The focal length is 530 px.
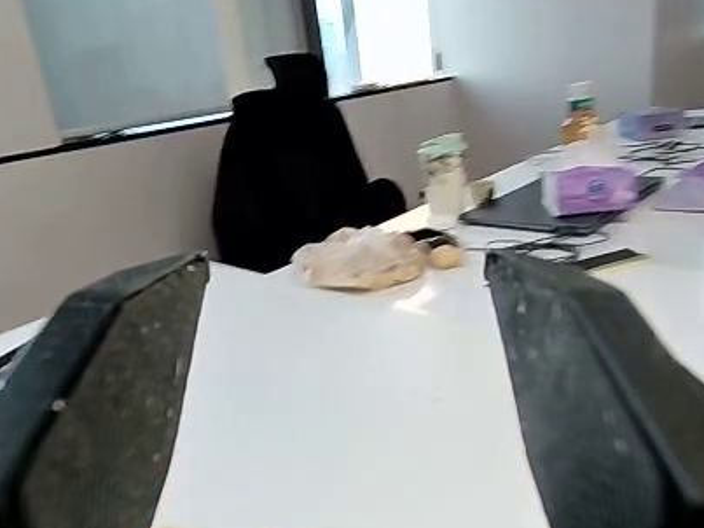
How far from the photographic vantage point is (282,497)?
0.400m

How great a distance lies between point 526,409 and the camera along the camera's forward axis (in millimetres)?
86

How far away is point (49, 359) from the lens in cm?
6.5

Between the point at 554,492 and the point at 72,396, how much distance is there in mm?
65

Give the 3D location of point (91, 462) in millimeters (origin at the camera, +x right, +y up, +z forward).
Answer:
(-31, -24, 66)

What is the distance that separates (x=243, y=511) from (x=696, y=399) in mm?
388

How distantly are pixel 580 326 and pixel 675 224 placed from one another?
84.7 cm

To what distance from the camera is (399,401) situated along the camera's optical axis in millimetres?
485

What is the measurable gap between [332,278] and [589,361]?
68.4 cm

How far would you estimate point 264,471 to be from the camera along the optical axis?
429 mm

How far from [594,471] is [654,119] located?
153.1 centimetres

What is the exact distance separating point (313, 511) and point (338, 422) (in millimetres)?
96

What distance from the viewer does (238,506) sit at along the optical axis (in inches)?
15.72

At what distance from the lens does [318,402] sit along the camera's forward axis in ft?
1.644

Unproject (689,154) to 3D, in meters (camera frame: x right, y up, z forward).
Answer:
(0.713, 0.231, 1.097)

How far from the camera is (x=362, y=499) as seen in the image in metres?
0.386

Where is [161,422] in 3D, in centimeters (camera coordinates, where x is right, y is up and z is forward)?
(-2.9, -2.4, 8.3)

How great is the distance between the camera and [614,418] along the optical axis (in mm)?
62
